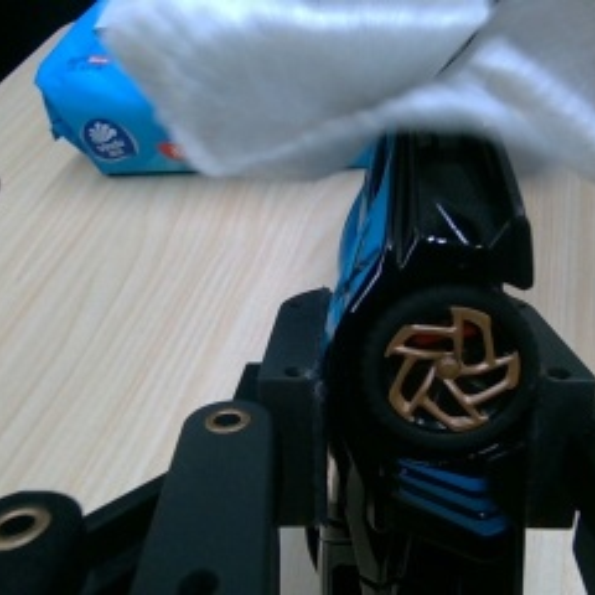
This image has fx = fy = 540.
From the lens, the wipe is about 9.3 centimetres away.
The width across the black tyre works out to 2.5 centimetres.
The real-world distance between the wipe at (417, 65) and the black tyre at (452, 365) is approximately 5.3 centimetres.
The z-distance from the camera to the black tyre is 7.8 centimetres.
